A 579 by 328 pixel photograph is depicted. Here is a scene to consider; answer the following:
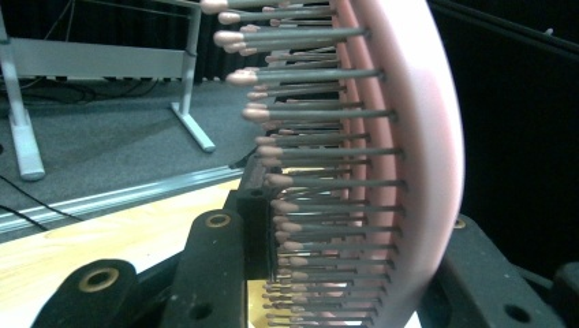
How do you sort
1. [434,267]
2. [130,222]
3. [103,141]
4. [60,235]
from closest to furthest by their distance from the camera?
[434,267], [60,235], [130,222], [103,141]

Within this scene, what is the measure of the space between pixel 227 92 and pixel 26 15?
3.893 ft

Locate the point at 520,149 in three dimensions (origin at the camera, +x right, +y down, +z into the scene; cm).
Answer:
(70.0, -4.5, 88.9)

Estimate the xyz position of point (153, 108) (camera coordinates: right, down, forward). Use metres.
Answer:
(-0.811, -0.334, 1.764)

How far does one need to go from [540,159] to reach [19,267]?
45.48 inches

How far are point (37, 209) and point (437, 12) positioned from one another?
5.153 ft

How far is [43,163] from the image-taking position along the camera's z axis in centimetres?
120.0

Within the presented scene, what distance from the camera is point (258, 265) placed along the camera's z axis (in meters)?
0.086

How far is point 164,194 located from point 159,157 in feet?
0.845

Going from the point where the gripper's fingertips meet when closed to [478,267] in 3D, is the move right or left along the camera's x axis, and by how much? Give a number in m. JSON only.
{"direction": "right", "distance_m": 0.029}

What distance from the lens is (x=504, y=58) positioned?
90.2cm

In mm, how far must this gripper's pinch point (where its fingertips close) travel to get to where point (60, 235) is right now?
379

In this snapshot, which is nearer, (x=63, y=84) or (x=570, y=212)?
(x=570, y=212)

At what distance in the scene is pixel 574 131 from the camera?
2.612 ft

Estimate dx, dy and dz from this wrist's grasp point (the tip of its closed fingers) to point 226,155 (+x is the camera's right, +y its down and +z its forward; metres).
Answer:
(-0.359, -0.060, 1.524)

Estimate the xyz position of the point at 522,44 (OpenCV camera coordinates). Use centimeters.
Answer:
(68.7, -35.4, 86.8)

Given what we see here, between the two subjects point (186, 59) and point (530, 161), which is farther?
point (186, 59)

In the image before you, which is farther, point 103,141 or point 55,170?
point 103,141

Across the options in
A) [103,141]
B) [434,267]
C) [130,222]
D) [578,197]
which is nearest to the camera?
[434,267]

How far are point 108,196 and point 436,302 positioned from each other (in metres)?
1.343

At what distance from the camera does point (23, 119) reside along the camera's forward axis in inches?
50.05

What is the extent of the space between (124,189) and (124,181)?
2.01 inches

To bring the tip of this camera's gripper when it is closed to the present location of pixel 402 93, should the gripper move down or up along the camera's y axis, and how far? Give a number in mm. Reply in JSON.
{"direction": "up", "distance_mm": 20}

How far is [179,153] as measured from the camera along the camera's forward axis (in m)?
1.516

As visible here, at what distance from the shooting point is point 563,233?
827mm

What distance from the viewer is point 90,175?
122.8cm

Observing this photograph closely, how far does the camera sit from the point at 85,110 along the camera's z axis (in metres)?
1.561
